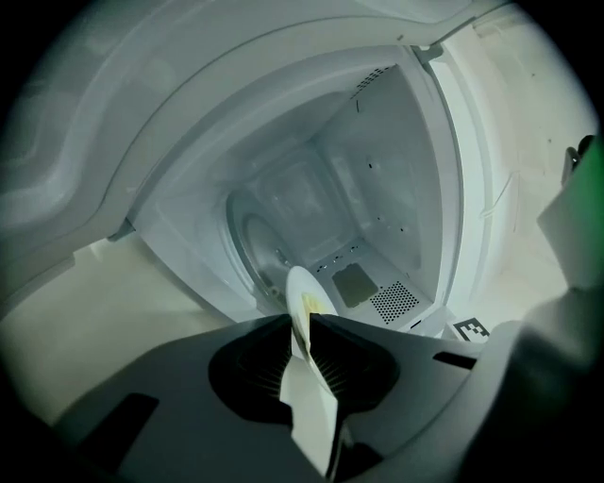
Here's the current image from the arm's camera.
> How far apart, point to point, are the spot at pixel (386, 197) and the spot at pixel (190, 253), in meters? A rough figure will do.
0.25m.
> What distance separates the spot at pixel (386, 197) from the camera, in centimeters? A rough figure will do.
20cm.
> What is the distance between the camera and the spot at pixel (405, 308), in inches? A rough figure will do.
8in.
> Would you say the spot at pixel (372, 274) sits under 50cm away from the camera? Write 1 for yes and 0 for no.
1
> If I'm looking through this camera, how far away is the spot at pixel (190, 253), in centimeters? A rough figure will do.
9cm.
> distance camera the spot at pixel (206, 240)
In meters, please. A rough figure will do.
0.10m.
